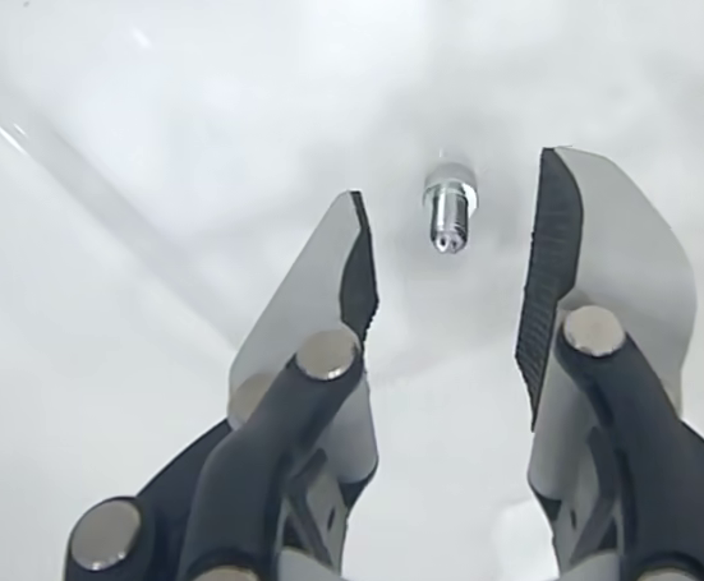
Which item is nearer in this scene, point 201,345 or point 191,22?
point 191,22

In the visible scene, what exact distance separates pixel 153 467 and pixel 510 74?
0.588ft

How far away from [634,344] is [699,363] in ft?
0.367

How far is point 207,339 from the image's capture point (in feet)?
0.630

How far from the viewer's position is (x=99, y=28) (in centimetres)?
13.6

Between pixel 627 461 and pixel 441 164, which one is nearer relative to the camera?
pixel 627 461

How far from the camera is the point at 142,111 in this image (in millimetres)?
147

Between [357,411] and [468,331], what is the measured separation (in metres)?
0.096

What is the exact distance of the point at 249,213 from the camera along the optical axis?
162 millimetres

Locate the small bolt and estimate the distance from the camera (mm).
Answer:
[449, 217], 140 mm

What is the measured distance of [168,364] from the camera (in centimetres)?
20.1

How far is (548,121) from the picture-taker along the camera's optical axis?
0.134 meters

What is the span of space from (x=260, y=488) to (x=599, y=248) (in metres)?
0.059

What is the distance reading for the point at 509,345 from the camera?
18.1 centimetres

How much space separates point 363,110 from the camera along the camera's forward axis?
0.139 meters

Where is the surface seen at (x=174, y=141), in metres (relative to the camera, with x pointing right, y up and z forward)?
(-0.043, 0.034, 0.151)

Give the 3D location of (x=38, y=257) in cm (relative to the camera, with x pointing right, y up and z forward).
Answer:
(-8.3, 0.8, 18.0)
